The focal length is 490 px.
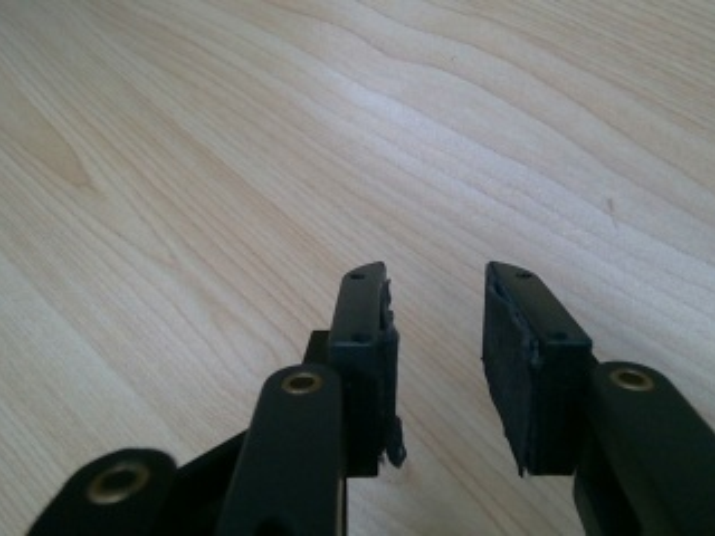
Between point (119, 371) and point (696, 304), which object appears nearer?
point (696, 304)

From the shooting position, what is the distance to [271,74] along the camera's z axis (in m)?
0.186

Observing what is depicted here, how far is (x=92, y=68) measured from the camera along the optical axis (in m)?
0.204

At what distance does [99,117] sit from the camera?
0.643ft

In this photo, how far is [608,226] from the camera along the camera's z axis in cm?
14.4

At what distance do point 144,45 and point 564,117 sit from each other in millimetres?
167

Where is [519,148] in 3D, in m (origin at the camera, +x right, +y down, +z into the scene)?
(0.054, -0.040, 0.157)

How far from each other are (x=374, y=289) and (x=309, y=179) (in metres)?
0.089

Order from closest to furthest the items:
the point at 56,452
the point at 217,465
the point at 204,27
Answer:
the point at 217,465, the point at 56,452, the point at 204,27

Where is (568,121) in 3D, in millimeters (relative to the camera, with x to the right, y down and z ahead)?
(71, -49, 157)

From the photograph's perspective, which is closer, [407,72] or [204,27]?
[407,72]

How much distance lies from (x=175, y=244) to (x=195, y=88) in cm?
6.4

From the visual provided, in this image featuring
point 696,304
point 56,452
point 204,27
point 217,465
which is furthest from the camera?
point 204,27

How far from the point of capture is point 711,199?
14.0 cm

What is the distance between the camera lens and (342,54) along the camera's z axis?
0.182 meters

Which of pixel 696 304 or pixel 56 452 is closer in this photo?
pixel 696 304

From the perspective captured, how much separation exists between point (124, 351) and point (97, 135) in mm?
87

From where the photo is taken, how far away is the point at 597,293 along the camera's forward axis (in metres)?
0.140

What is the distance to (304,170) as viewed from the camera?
0.171 m

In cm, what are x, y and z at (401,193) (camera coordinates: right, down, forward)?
(1.5, -2.5, 16.1)

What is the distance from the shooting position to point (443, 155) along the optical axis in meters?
0.162

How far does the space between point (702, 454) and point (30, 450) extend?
18.4cm

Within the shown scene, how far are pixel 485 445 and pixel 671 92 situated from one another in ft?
0.423
